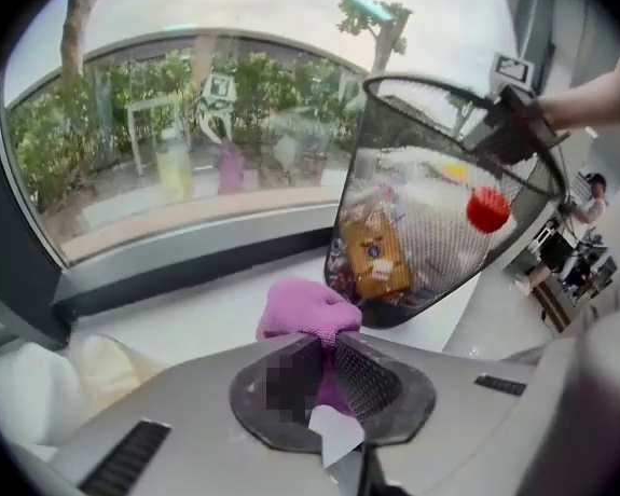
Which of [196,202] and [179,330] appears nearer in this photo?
[179,330]

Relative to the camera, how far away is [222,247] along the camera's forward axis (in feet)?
0.683

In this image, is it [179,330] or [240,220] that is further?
[240,220]

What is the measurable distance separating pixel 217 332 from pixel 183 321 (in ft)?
0.166

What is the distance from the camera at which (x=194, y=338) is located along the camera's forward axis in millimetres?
163

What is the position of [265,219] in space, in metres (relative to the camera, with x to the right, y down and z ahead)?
(-0.073, -0.047, 0.264)

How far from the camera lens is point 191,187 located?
23.5cm

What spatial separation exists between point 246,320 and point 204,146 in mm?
271

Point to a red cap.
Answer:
(488,209)

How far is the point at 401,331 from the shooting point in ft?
0.664

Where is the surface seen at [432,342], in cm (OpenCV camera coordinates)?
(19.3, 15.0, 19.3)

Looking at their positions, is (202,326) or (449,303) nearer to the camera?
(202,326)

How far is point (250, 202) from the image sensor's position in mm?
277

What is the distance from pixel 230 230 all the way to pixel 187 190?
11.1 centimetres

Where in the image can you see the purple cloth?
(301,306)

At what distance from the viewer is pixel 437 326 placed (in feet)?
0.705

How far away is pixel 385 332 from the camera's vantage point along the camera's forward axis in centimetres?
19.9

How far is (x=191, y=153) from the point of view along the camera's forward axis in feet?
0.695

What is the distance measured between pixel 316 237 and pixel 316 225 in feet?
0.068
